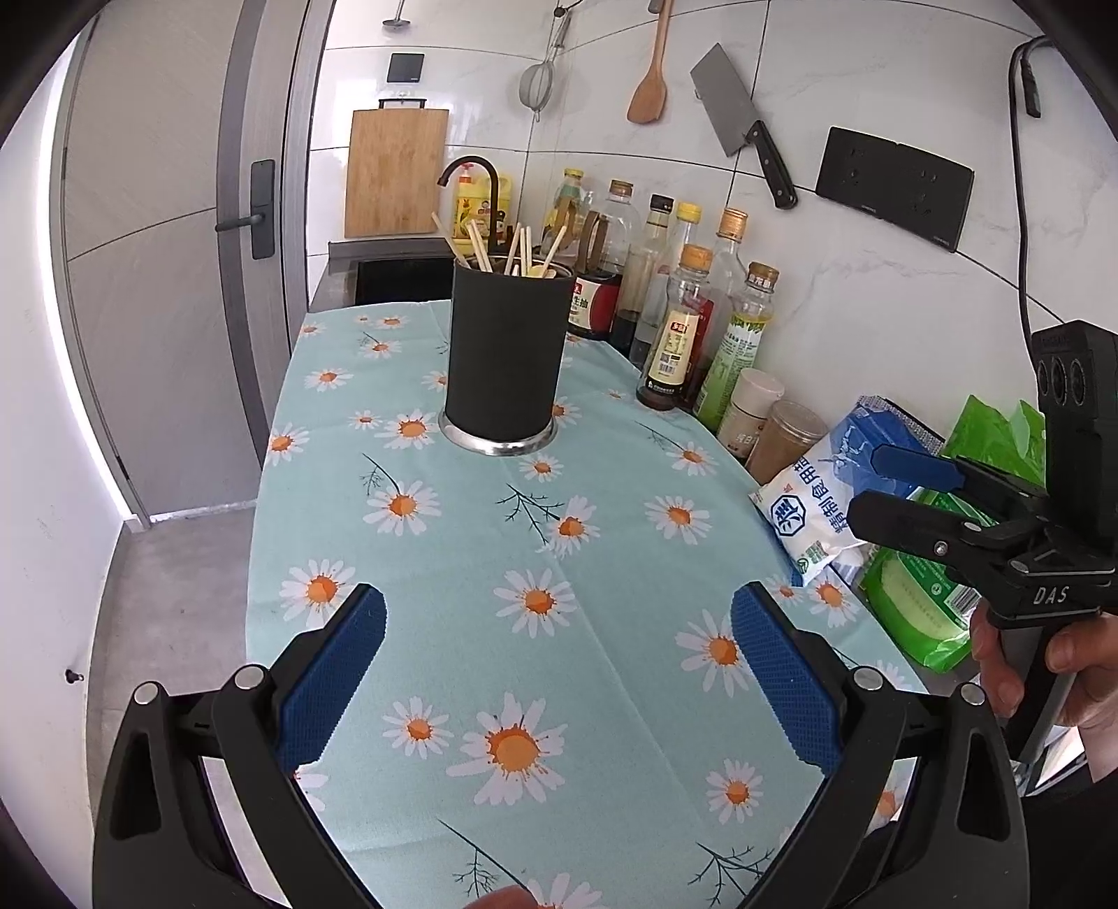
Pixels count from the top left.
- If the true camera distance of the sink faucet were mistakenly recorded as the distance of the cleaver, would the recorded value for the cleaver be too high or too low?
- too high
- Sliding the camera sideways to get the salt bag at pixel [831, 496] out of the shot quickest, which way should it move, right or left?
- left
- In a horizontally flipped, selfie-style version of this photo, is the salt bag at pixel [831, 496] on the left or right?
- left
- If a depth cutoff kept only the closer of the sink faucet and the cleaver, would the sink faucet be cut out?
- yes
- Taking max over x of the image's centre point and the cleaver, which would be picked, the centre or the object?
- the object
